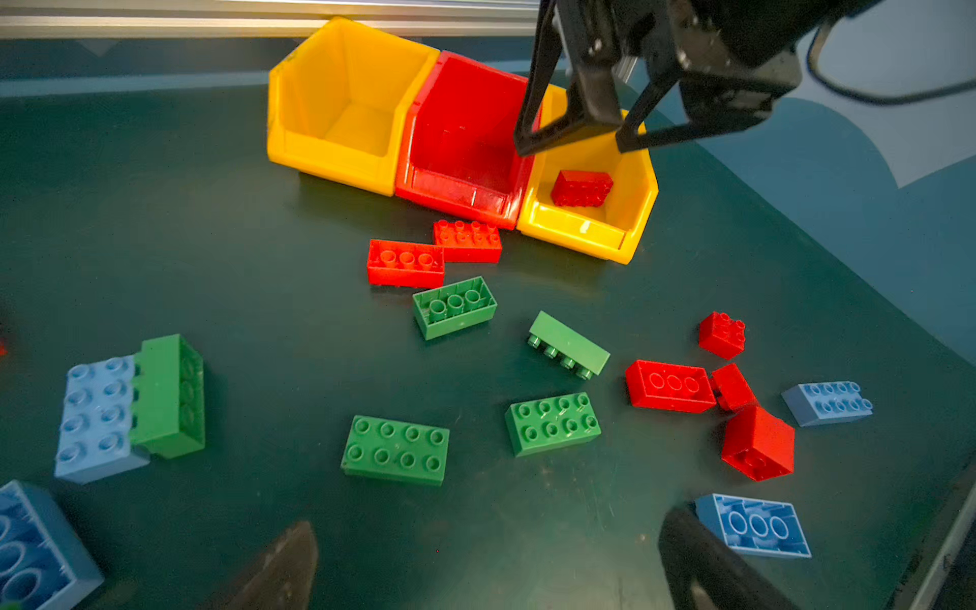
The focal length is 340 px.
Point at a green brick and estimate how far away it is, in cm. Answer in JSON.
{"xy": [391, 450], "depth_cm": 21.8}
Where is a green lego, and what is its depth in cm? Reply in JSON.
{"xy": [554, 422], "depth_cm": 24.4}
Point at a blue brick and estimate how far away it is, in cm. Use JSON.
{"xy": [96, 454], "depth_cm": 18.6}
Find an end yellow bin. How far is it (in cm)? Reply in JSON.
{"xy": [343, 87], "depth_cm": 39.2}
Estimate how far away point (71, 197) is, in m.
0.28
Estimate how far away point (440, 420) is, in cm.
25.3
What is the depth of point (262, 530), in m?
0.20
